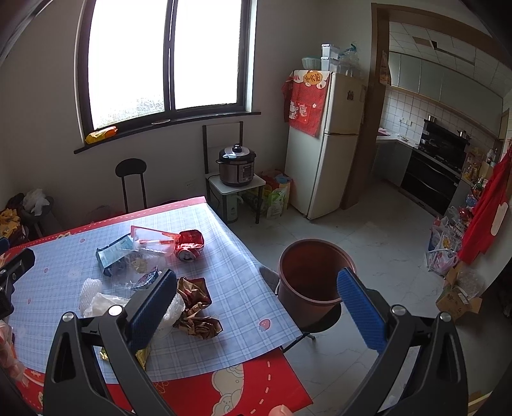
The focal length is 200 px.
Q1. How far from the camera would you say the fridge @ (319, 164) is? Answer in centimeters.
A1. 153.7 cm.

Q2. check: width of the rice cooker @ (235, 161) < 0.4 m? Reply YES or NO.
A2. YES.

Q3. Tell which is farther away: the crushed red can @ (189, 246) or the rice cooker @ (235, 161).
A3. The rice cooker.

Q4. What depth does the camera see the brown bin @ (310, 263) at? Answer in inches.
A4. 27.6 in.

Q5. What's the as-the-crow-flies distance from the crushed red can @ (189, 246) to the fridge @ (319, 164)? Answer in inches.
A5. 52.5 in.

